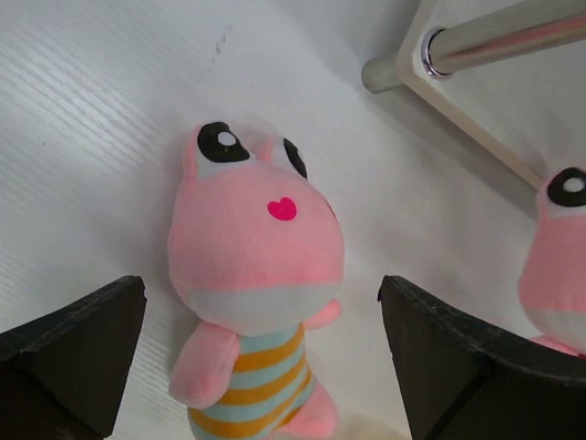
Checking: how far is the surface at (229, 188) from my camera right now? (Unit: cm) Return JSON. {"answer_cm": 21.4}
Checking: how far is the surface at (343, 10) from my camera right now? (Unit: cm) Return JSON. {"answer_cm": 30.8}
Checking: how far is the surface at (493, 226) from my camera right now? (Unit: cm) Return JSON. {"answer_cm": 39.6}
